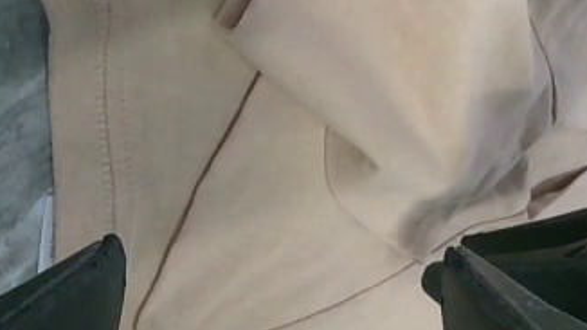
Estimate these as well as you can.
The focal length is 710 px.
the tan cloth near (x=334, y=62) depth estimate	23.8 cm
the tan cloth near (x=334, y=62) lateral offset	1.3 cm to the right
